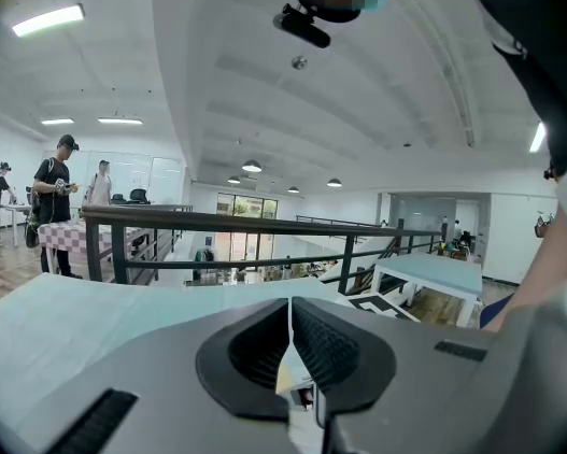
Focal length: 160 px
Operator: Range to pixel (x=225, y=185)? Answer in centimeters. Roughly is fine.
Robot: 577 centimeters
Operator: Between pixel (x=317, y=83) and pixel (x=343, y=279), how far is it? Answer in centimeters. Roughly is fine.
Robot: 322 centimeters
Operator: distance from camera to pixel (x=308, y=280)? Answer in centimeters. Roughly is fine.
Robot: 74 centimeters
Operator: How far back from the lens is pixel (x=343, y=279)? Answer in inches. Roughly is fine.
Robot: 46 inches
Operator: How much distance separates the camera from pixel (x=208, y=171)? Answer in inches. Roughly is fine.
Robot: 215 inches
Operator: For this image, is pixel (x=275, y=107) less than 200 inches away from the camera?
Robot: Yep
